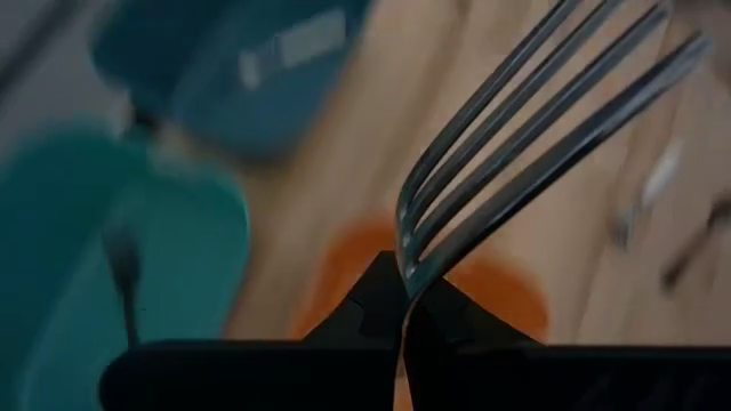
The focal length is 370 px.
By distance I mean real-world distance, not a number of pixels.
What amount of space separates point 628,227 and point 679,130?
0.162 m

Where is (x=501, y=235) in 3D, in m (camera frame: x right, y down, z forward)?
(0.152, 0.030, 0.420)

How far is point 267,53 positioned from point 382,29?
0.146 meters

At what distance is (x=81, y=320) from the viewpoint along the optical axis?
35.0cm

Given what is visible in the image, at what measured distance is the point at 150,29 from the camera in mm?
344

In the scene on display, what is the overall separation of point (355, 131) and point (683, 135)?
0.429m

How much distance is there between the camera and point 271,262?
387 millimetres

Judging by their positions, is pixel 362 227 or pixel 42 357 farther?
pixel 42 357

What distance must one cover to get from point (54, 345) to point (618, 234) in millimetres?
606

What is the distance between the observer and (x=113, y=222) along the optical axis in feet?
1.216

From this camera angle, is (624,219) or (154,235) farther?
(624,219)

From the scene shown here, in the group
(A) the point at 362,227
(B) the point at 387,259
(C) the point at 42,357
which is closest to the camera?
(B) the point at 387,259

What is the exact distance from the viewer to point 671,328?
16.36 inches

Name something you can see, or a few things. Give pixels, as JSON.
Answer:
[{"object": "orange-handled fork", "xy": [537, 127]}]

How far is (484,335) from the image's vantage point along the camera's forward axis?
0.061 metres

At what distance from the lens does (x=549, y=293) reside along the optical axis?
0.410 meters

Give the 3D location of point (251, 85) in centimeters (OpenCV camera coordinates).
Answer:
(-13.5, -14.4, 42.7)

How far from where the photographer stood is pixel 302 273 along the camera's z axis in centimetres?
38.7
